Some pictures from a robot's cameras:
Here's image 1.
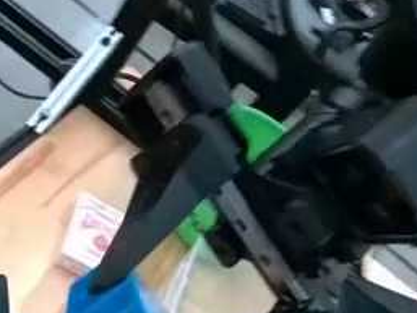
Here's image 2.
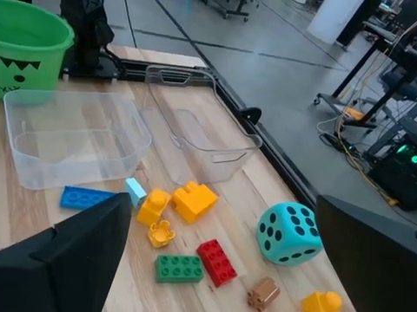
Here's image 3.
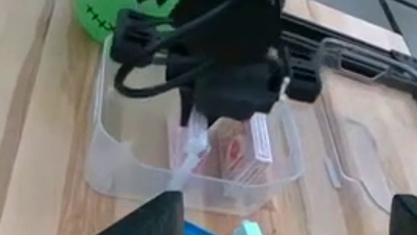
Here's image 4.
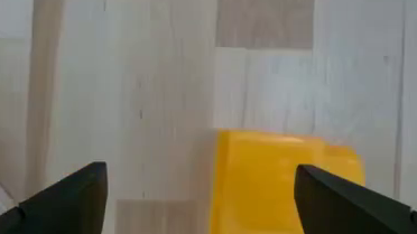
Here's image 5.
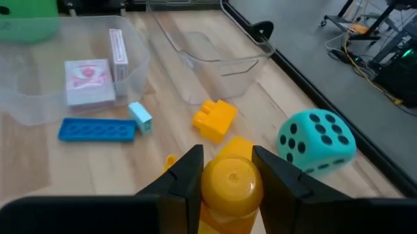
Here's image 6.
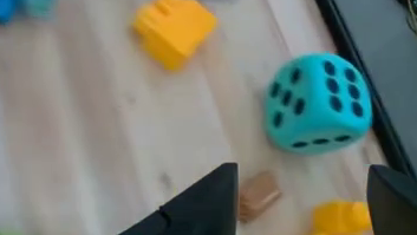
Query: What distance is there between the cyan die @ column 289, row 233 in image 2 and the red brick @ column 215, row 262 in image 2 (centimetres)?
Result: 12.5
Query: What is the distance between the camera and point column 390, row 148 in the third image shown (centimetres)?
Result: 70.6
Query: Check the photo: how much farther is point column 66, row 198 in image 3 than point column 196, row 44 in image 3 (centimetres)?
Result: 11.1
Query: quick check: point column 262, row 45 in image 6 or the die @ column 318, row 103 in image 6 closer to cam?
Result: die @ column 318, row 103 in image 6
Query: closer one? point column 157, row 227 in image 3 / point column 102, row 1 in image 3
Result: point column 157, row 227 in image 3
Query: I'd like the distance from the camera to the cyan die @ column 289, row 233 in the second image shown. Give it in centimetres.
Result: 44.9
